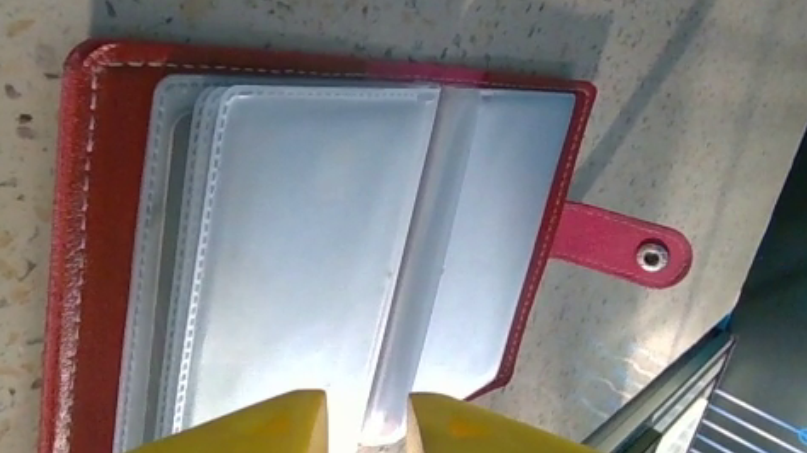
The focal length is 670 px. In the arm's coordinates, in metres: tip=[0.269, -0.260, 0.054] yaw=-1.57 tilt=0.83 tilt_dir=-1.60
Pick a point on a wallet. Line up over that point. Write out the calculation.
Wallet: pixel (280, 218)
Where the gripper would land: (227, 324)
Gap right in the image: about 0.013 m
Gap up in the image: about 0.016 m
Image right, in the arm's axes = (cos(yaw), sin(yaw)) = (cos(-1.57), sin(-1.57)) = (0.001, -1.000)
Image up, in the arm's axes = (-sin(yaw), cos(yaw)) = (1.000, 0.001)
Move = gap right * image right + gap up * image up = 0.013 * (0.001, -1.000) + 0.016 * (1.000, 0.001) = (0.016, -0.013) m
Target = tip + move = (0.269, -0.260) + (0.016, -0.013) = (0.285, -0.273) m
Length of the move = sqrt(0.016^2 + (-0.013)^2) = 0.021 m
Lined up to begin with (within 0.02 m)? 0.021 >= 0.02, so no
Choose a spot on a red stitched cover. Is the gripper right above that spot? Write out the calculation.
Red stitched cover: pixel (109, 80)
Where the gripper would land: (227, 324)
Gap right in the image: about -0.010 m
Gap up in the image: about 0.045 m
Image right, in the arm's axes = (cos(yaw), sin(yaw)) = (cos(-1.57), sin(-1.57)) = (0.001, -1.000)
Image up, in the arm's axes = (-sin(yaw), cos(yaw)) = (1.000, 0.001)
Move = gap right * image right + gap up * image up = -0.010 * (0.001, -1.000) + 0.045 * (1.000, 0.001) = (0.045, 0.010) m
Target = tip + move = (0.269, -0.260) + (0.045, 0.010) = (0.314, -0.250) m
Length of the move = sqrt(0.045^2 + 0.010^2) = 0.046 m
Lined up (within 0.02 m)? 0.046 >= 0.02, so no
